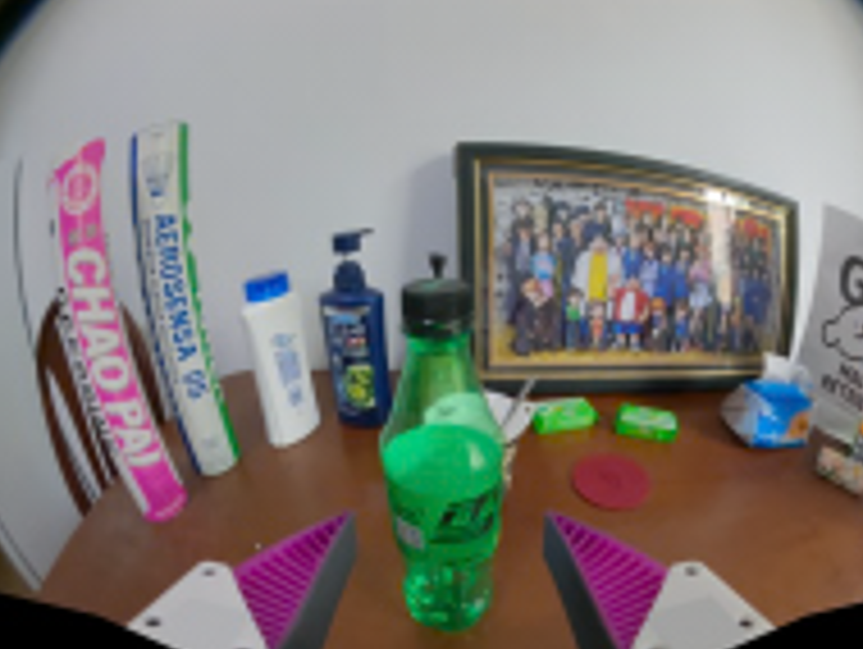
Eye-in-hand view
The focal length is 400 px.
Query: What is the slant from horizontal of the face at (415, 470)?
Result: 70 degrees
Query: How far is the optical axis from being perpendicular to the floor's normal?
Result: 20 degrees
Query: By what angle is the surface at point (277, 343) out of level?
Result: 89 degrees
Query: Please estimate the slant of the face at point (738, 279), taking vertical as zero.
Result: 10 degrees
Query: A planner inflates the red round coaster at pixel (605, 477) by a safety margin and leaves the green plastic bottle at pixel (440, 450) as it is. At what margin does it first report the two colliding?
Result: 16.6 centimetres
